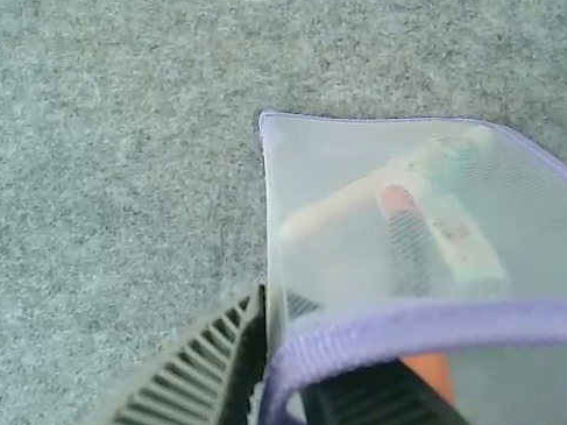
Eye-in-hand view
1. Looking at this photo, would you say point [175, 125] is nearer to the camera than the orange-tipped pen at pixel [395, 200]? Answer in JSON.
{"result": false}
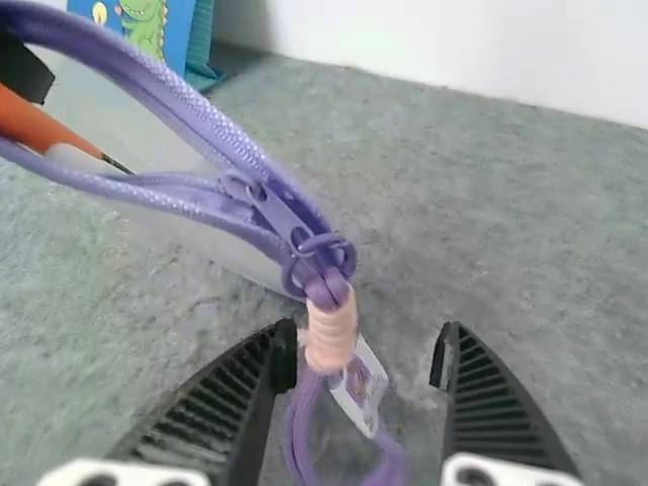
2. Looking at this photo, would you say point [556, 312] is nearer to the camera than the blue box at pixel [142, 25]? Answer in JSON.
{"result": true}
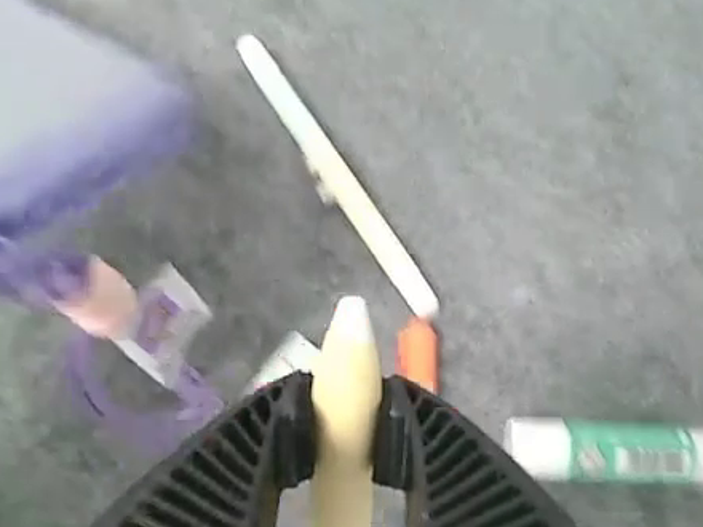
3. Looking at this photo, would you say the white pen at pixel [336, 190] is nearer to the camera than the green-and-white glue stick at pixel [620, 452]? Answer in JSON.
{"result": false}
